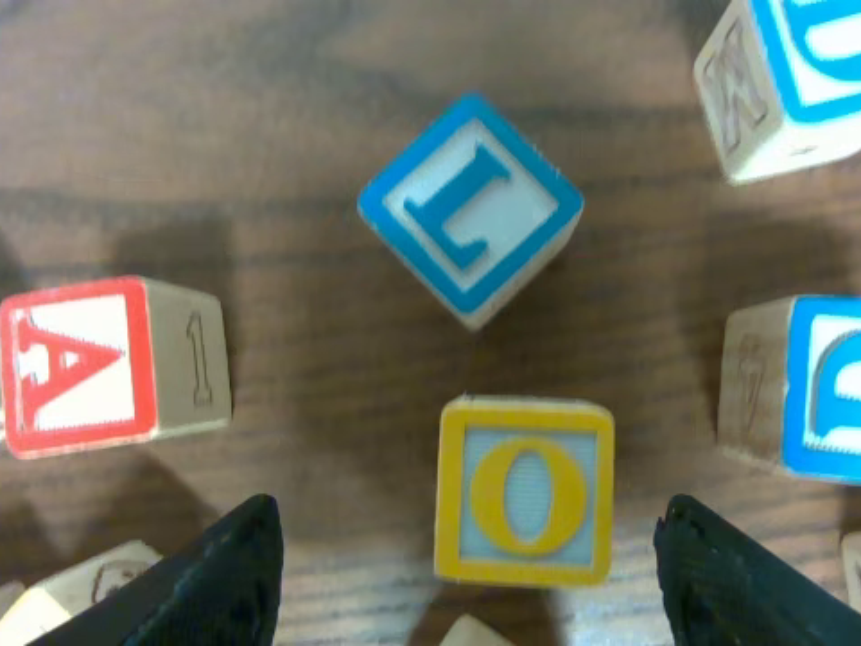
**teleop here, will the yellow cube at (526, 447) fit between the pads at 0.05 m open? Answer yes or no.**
yes

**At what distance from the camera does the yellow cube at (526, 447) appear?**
3.9 in

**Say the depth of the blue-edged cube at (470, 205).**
4.1 in

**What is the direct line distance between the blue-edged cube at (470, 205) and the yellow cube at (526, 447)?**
1.7 in

